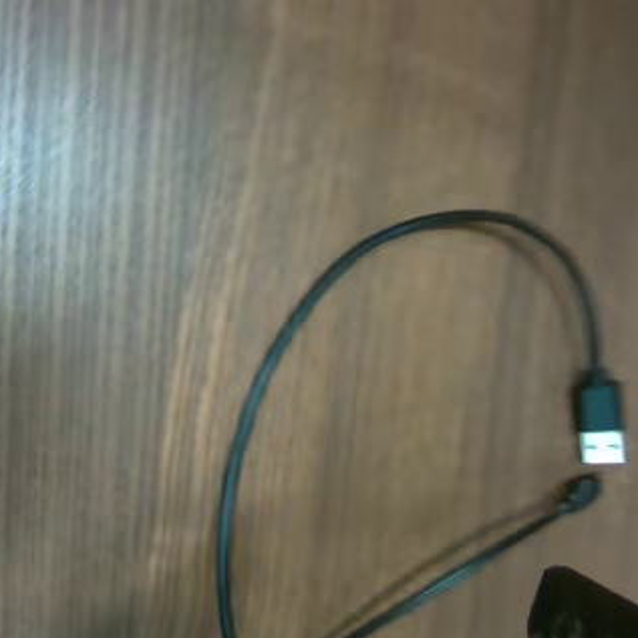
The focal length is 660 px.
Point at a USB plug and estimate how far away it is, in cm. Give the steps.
Location: (600, 425)
Edge pixels: (595, 371), (603, 463)
Size in pixels = √((603 − 595)² + (463 − 371)²) = 92 px
True size ≈ 3.3 cm
Depth = focal length × true size / size in pixels = 660 × 3.3 / 92 = 23.7 cm
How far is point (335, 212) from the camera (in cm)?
18.7
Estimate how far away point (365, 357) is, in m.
0.196
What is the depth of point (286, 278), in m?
0.184
